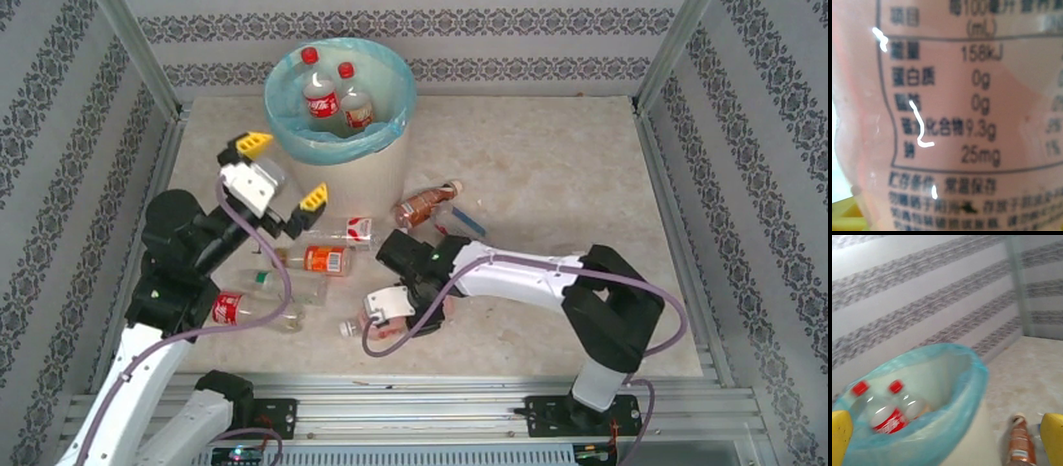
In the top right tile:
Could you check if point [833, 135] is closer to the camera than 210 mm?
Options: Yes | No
Yes
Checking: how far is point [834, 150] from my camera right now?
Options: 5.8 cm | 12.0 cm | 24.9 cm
12.0 cm
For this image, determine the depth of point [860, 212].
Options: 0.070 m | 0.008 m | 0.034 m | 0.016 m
0.070 m
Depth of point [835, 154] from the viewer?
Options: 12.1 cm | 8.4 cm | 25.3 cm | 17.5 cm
12.1 cm
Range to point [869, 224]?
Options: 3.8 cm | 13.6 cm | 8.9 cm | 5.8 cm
5.8 cm
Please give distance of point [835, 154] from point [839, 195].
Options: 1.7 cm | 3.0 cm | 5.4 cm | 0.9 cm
3.0 cm
